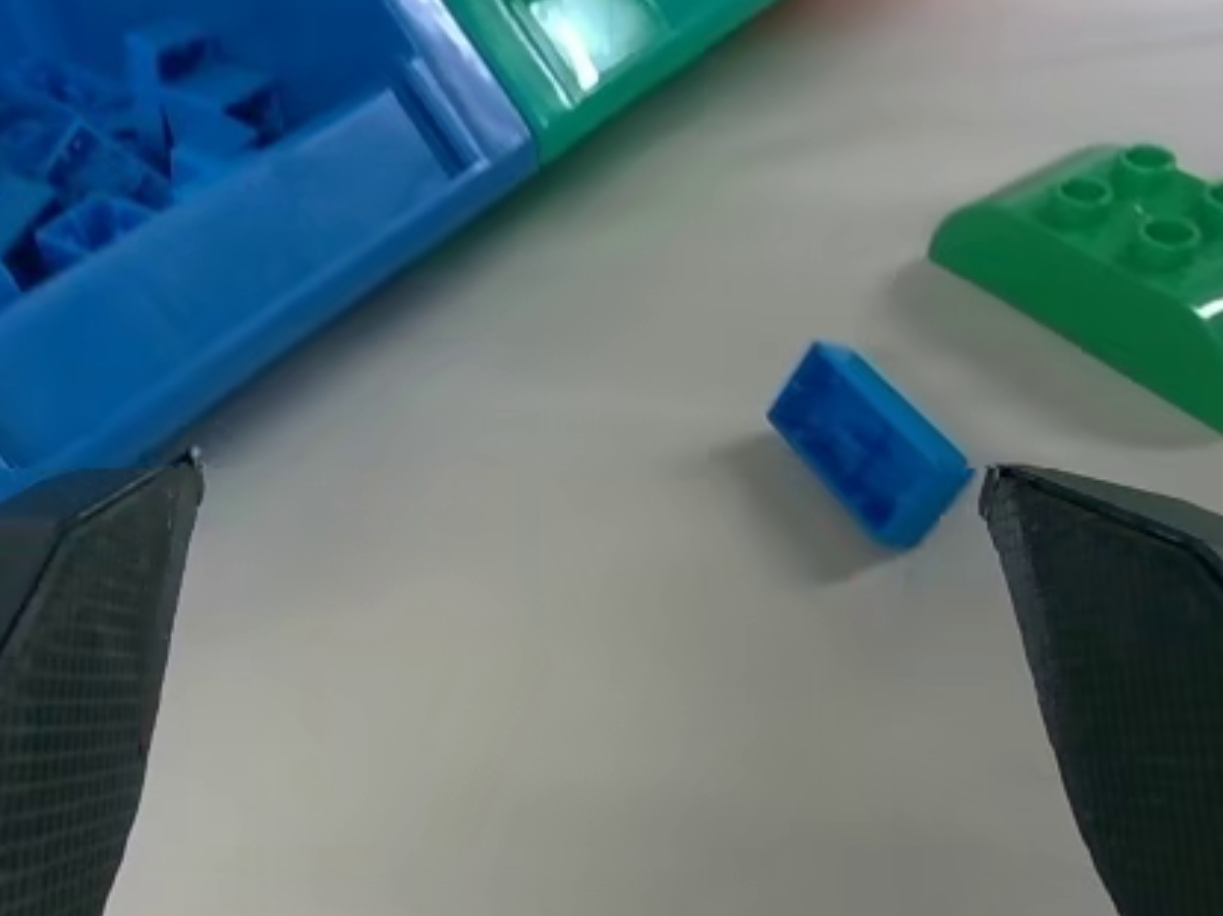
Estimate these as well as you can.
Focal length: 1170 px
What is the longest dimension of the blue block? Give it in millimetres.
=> 31 mm
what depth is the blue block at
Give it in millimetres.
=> 169 mm
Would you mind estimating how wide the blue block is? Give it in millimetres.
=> 17 mm
